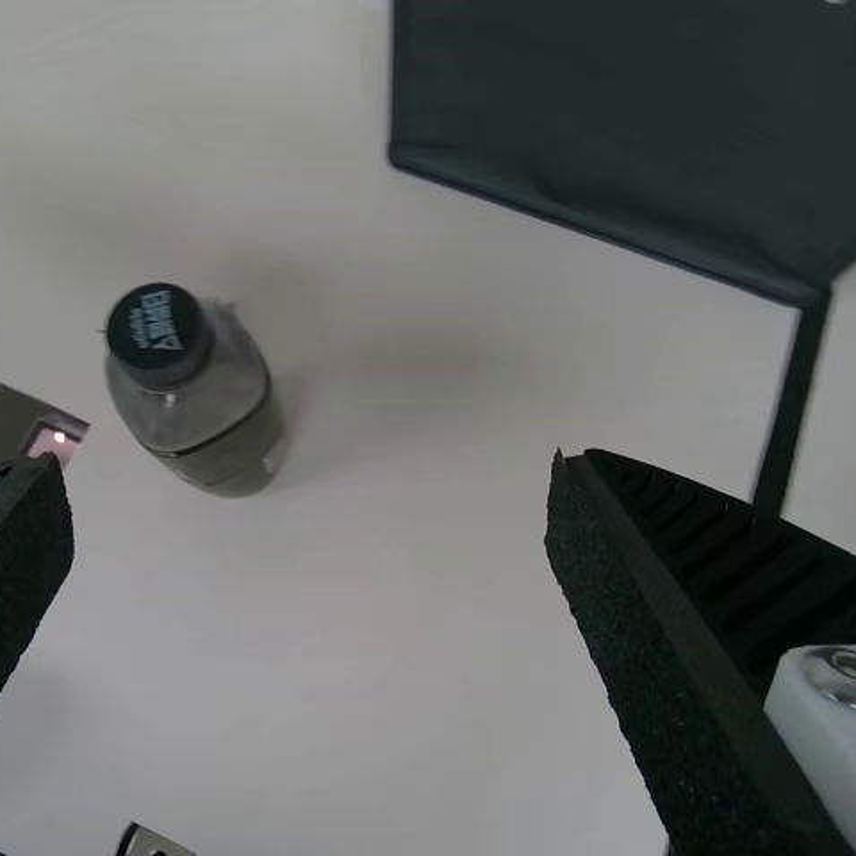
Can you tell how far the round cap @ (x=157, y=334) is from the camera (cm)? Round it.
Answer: about 27 centimeters
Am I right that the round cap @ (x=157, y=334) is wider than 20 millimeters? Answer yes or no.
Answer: yes
